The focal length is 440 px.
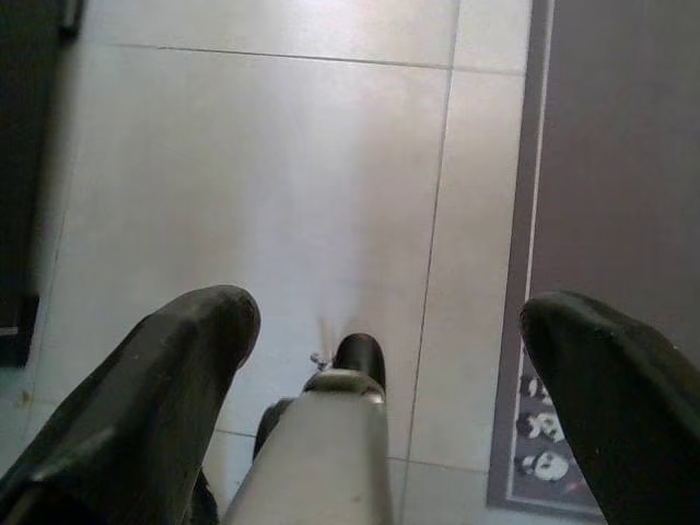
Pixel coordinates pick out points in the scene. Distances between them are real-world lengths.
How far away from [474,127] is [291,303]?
0.350 meters

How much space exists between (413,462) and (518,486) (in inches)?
5.49

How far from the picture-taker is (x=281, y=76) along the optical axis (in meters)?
0.631

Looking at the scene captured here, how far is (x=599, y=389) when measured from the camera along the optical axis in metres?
0.074

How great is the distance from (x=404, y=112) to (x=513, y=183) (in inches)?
7.08

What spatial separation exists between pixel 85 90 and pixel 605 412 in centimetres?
76.1

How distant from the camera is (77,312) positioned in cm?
63.0

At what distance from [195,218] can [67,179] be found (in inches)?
7.88

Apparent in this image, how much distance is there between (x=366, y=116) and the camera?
0.622 metres

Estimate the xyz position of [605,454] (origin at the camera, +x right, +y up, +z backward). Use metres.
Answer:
(0.043, -0.033, -0.074)

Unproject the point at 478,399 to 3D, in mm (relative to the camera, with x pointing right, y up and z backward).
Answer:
(170, -189, -587)

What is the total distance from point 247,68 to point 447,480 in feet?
2.070

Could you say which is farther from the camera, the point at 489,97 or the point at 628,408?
the point at 489,97

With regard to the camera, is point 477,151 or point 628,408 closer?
point 628,408

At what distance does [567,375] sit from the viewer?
8.5cm

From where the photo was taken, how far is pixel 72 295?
63.1cm

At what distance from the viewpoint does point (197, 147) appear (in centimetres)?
62.9

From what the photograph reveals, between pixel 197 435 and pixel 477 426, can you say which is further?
pixel 477 426

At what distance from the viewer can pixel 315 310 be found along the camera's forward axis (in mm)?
607

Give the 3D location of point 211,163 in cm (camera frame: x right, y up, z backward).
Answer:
(-19.6, 13.3, -62.6)

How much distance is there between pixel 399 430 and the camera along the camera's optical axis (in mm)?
588
